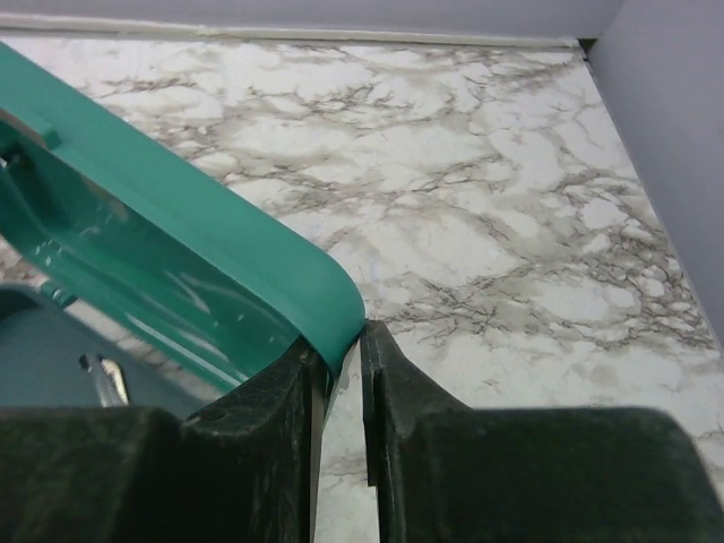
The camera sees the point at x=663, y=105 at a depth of 543 mm.
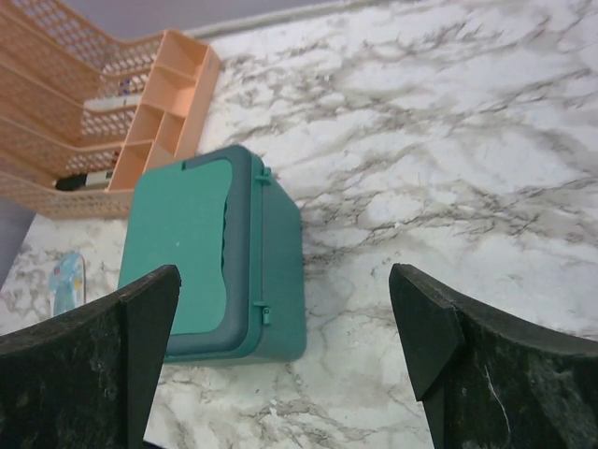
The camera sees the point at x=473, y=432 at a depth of 84 mm.
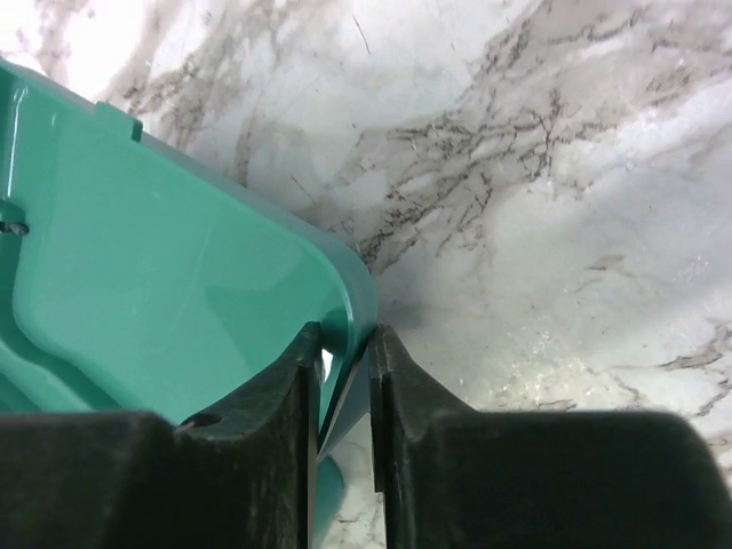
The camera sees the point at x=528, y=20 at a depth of 184 mm.
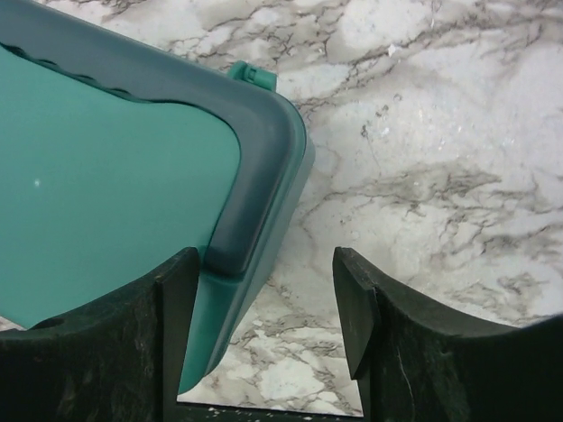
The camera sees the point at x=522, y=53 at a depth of 259 mm.
